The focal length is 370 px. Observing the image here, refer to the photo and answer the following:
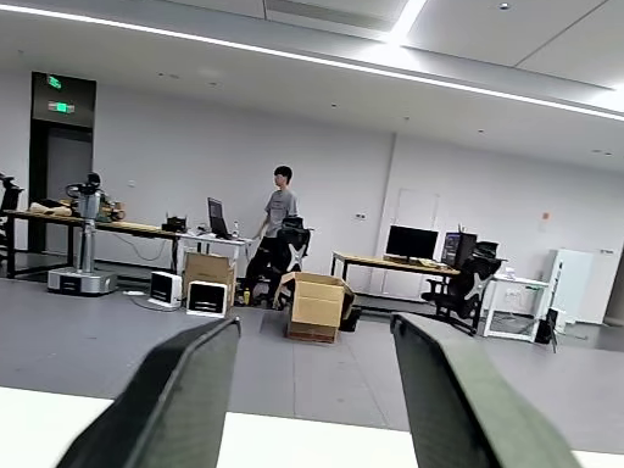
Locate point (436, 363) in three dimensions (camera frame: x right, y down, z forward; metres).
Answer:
(0.024, 0.025, 0.069)

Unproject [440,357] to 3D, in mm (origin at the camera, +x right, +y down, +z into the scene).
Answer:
(25, 24, 68)

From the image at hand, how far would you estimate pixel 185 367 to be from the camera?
2.72 inches

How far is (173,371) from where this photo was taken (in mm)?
67

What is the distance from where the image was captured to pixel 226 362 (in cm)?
8.9

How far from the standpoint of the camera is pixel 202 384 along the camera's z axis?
7.5 cm

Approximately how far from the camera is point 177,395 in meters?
0.064

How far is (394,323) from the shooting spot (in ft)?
0.320

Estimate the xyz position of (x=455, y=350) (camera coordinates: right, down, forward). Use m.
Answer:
(0.028, 0.023, 0.069)

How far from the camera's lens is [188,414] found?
0.066m

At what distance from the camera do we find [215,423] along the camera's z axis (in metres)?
0.079

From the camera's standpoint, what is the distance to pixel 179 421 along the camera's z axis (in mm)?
63

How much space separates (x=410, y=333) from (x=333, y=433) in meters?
0.365
